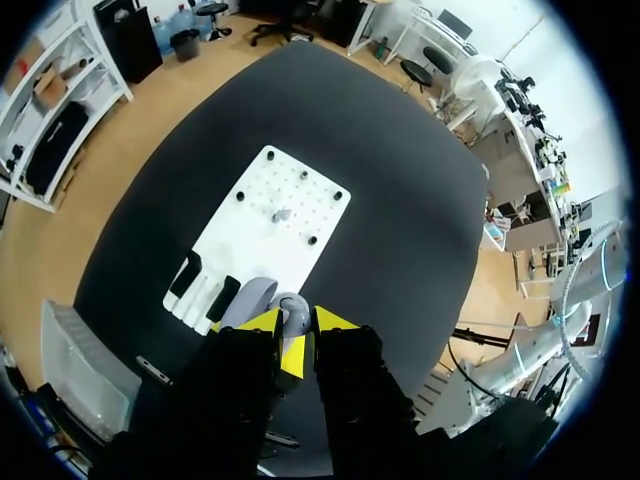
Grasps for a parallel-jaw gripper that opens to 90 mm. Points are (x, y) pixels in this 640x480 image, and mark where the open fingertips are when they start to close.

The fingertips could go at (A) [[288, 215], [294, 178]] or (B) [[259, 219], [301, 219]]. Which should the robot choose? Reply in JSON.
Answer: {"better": "B", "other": "finger_hits_object"}

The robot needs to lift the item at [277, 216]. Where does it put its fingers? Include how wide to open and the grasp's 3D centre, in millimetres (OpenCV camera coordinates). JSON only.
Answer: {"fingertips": [[280, 207], [281, 231]], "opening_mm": 34, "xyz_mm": [-35, -20, 292]}

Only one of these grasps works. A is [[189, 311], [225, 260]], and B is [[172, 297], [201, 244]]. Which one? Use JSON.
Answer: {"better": "B", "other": "misses"}

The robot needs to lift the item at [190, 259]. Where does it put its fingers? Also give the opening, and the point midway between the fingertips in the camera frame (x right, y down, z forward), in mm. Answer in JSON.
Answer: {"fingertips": [[178, 266], [202, 284]], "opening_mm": 43, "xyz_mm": [-158, 57, 255]}

